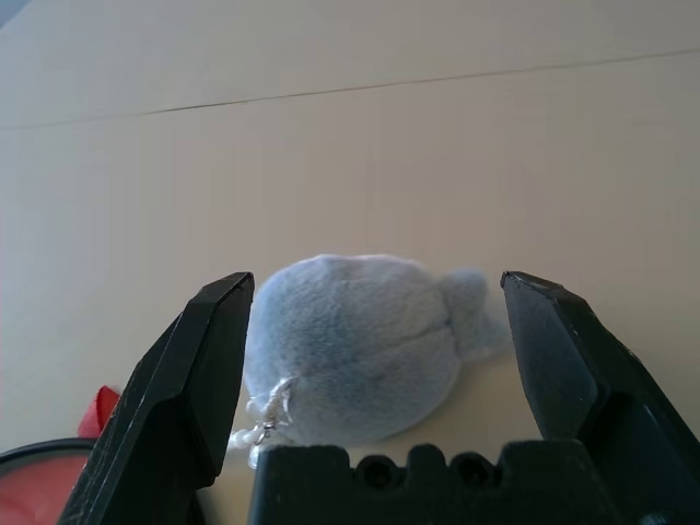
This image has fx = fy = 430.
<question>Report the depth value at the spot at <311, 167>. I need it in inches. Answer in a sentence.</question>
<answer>The camera sees the spot at <311, 167> at a depth of 12.2 inches.</answer>
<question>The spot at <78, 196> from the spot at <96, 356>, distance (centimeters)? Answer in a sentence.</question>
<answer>Taking depth into account, the spot at <78, 196> and the spot at <96, 356> are 19.0 centimeters apart.</answer>
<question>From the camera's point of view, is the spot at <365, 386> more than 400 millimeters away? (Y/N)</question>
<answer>N.</answer>
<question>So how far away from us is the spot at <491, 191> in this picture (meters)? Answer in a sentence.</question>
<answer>From the lens, the spot at <491, 191> is about 0.250 meters away.</answer>
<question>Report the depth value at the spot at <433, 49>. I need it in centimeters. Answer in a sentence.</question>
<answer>In camera coordinates, the spot at <433, 49> has a depth of 36.7 centimeters.</answer>
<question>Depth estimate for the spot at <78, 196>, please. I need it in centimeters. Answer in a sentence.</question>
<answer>The range from the camera to the spot at <78, 196> is 37.7 centimeters.</answer>
